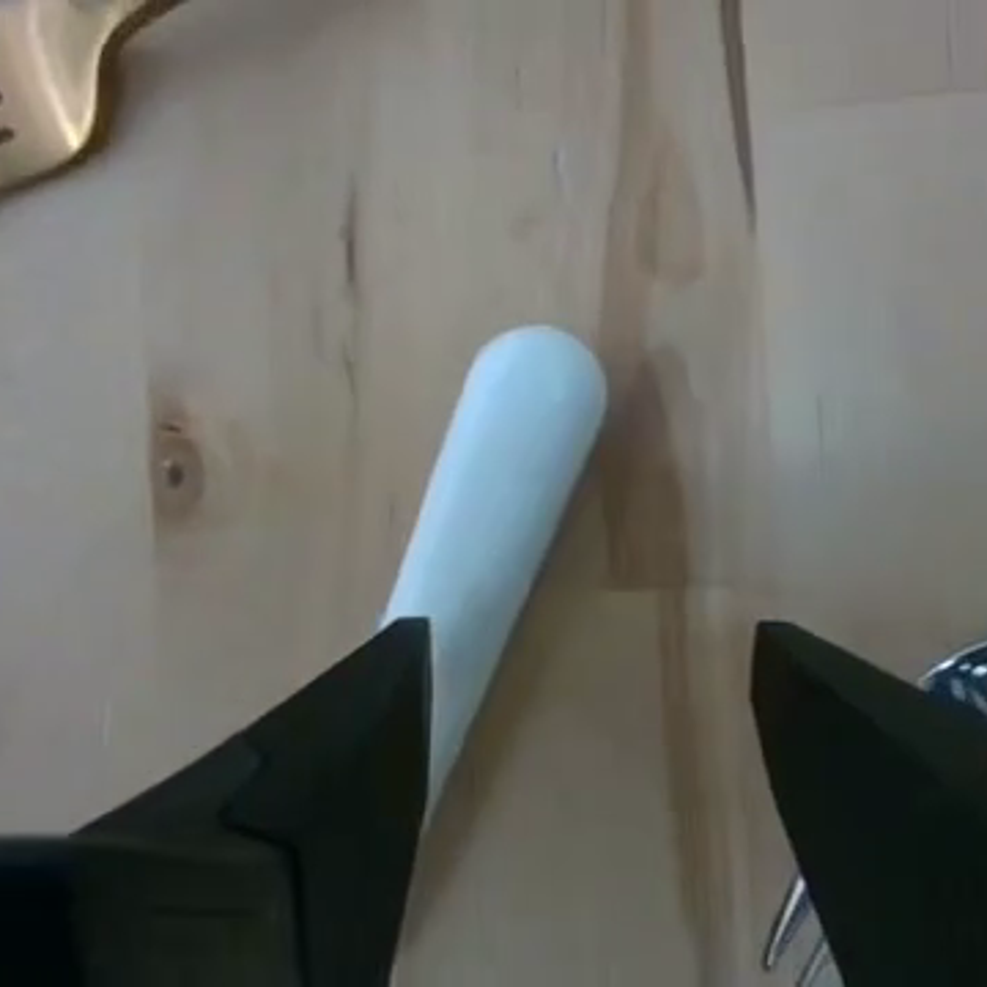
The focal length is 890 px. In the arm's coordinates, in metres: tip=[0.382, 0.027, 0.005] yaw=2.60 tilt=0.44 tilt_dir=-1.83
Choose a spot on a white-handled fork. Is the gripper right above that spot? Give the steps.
White-handled fork: pixel (494, 508)
Spot straight below the gripper: (600, 648)
Offset right in the picture ≈ -0.013 m
Offset up in the picture ≈ 0.018 m
Picture right, in the arm's axes = (cos(yaw), sin(yaw)) = (cos(2.60), sin(2.60)) = (-0.857, 0.516)
Picture up, in the arm's axes = (-sin(yaw), cos(yaw)) = (-0.516, -0.857)
Move = offset right · picture right + offset up · picture up = -0.013 · (-0.857, 0.516) + 0.018 · (-0.516, -0.857) = (0.002, -0.022) m
Goal = tip + move = (0.382, 0.027) + (0.002, -0.022) = (0.384, 0.005) m
Length of the move = √(0.002² + (-0.022)²) = 0.022 m
Lined up (within 0.02 m)? 0.022 ≥ 0.02, so no
